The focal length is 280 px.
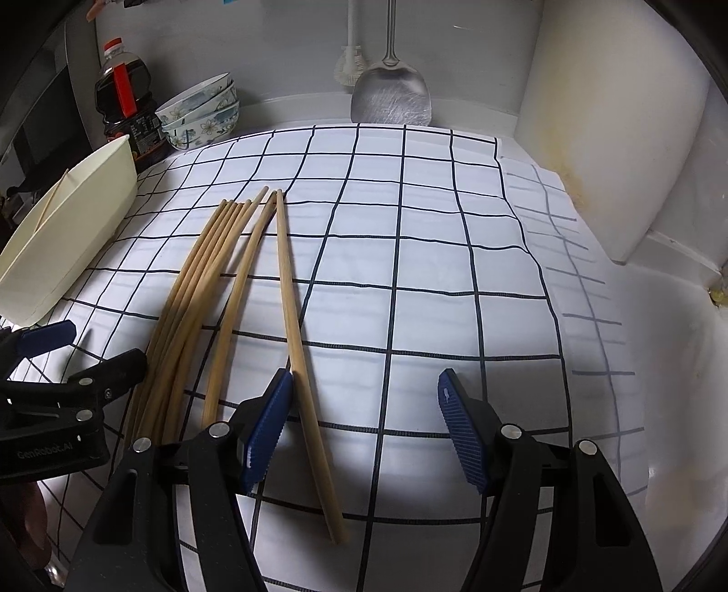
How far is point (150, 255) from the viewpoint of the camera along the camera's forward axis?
17.8 cm

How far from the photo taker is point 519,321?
138 millimetres

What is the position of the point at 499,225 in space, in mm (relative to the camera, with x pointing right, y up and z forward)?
(99, 63, 183)

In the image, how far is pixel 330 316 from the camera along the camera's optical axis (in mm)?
146

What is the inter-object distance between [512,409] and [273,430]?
0.10 m

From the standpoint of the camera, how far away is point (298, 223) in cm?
19.0

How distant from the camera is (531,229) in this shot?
189 mm

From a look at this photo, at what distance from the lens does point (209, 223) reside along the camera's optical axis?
191mm

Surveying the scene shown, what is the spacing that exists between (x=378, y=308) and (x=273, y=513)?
0.11m

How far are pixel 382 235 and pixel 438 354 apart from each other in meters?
0.09

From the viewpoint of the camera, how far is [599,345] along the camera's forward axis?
130mm

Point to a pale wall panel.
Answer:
(605,150)

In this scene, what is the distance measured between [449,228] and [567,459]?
15.9cm

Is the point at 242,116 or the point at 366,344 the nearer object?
the point at 366,344

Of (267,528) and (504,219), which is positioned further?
(504,219)

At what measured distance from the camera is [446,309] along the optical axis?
0.479 feet

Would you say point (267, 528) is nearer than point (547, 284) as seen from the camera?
Yes

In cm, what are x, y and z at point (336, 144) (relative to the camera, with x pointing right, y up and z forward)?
(-2.9, 16.4, 24.1)
